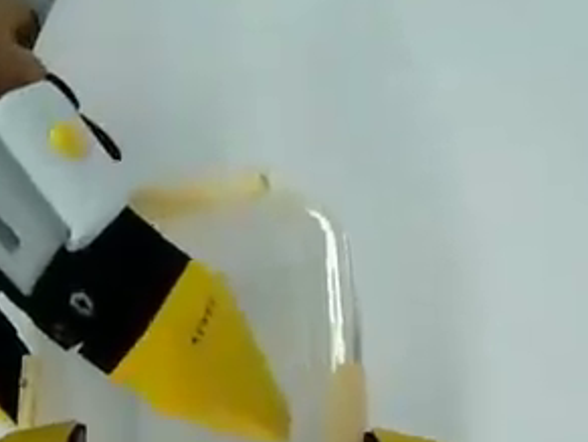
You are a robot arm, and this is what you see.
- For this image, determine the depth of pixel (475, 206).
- roughly 19.9 centimeters
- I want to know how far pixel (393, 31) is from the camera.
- roughly 25.2 centimeters
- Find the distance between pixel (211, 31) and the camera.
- roughly 28.1 centimeters
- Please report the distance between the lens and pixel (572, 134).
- roughly 20.4 centimeters
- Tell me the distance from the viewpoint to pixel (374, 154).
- roughly 21.9 centimeters
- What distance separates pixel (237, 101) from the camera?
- roughly 24.9 centimeters
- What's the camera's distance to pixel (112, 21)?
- roughly 31.7 centimeters
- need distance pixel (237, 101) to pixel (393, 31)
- roughly 11.2 centimeters
